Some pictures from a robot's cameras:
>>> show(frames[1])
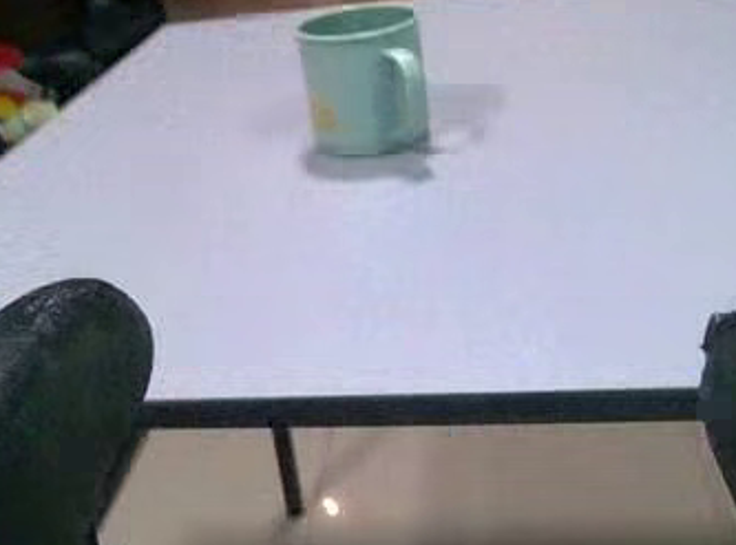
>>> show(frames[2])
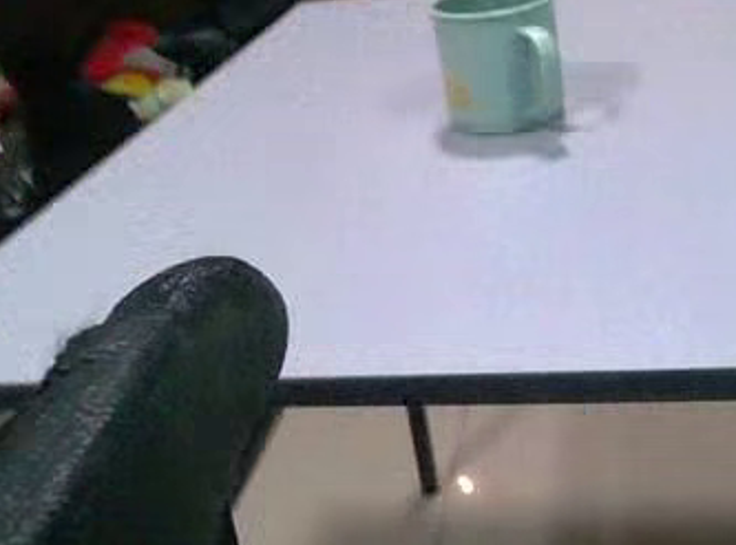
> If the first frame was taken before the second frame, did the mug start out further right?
no
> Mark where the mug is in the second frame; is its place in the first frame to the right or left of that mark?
left
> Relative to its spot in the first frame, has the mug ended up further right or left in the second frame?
right
